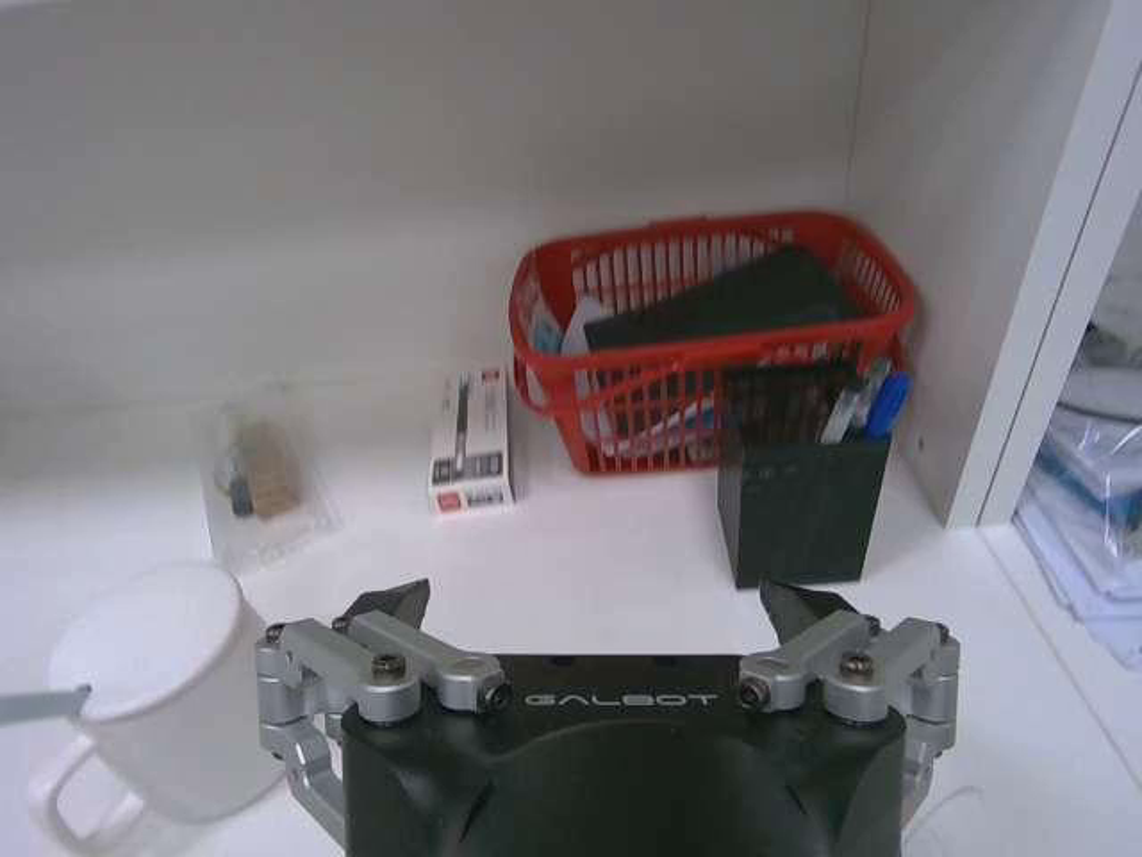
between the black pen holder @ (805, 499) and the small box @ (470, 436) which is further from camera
The small box sits farther back.
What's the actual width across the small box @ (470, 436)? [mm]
57mm wide.
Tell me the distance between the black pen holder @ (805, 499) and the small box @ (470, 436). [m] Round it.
roughly 0.25m
